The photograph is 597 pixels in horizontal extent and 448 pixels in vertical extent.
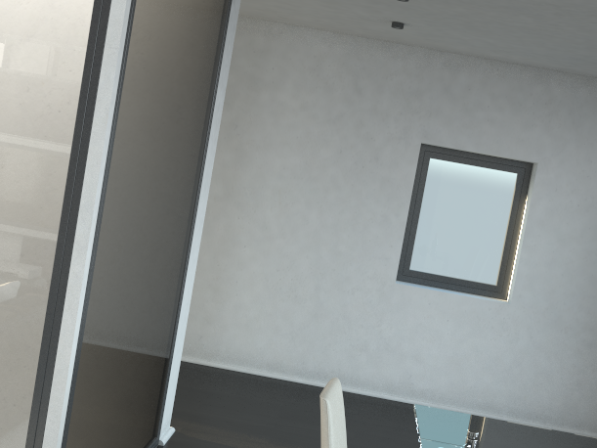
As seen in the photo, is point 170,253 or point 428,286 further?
point 428,286

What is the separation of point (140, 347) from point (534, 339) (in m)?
3.62

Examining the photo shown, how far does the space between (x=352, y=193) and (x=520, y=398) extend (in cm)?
206

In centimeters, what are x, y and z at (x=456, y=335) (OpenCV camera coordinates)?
(122, 86, 665)

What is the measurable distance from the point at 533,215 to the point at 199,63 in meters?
3.33

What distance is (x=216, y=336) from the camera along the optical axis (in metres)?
6.82

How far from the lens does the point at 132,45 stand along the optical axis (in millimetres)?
3112

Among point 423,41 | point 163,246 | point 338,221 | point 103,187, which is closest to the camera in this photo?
point 103,187

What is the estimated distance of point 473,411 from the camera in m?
6.66

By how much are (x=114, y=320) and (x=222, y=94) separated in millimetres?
1796

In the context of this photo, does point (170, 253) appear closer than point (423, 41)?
Yes

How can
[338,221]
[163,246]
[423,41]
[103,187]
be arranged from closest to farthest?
[103,187] → [163,246] → [423,41] → [338,221]

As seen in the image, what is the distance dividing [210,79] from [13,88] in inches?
65.0

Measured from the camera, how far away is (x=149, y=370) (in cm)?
433

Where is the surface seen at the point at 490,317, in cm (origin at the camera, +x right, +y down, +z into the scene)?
(148, 72, 662)

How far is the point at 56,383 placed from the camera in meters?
3.04

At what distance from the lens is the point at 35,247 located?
3.03m

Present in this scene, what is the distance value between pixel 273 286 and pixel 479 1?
298cm

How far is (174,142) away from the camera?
158 inches

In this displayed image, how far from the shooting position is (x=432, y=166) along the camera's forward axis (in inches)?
268

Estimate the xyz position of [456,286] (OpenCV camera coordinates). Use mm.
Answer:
(1257, 493, 6829)

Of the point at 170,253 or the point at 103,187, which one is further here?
the point at 170,253

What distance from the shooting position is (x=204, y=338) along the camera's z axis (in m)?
6.83
